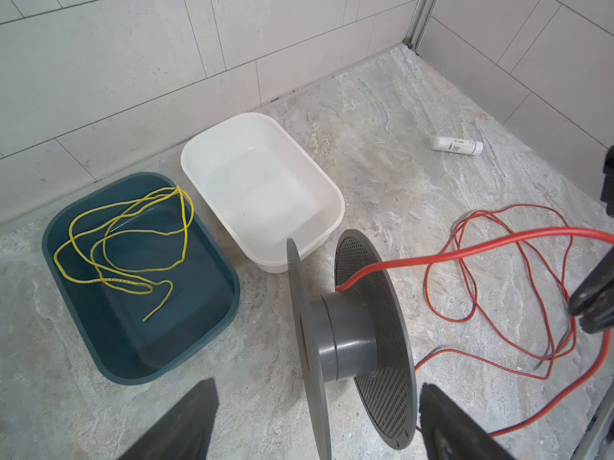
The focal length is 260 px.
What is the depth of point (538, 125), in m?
0.581
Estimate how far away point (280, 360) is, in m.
0.345
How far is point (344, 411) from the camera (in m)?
0.330
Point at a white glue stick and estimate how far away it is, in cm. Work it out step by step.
Pixel: (446, 144)
Opposite edges: (432, 142), (482, 149)
Size in the image = sqrt((482 - 432)^2 + (149 - 142)^2) = 50 px
Physical size: about 10.0 cm
Distance from the camera = focal length * physical size / size in the image = 260 * 10.0 / 50 = 52.0 cm
